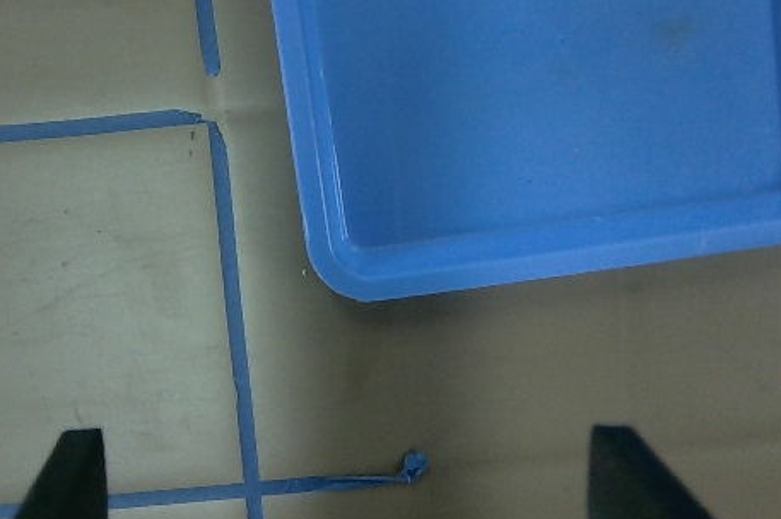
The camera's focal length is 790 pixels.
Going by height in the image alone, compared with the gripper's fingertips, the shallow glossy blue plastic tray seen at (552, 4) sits higher.
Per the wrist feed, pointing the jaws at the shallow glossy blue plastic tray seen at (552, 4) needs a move up.
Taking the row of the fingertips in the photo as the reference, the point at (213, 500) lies below it.
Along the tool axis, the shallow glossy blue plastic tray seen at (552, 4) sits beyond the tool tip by 32.5 cm.
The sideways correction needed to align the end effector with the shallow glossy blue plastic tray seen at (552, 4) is 14.1 cm to the right.
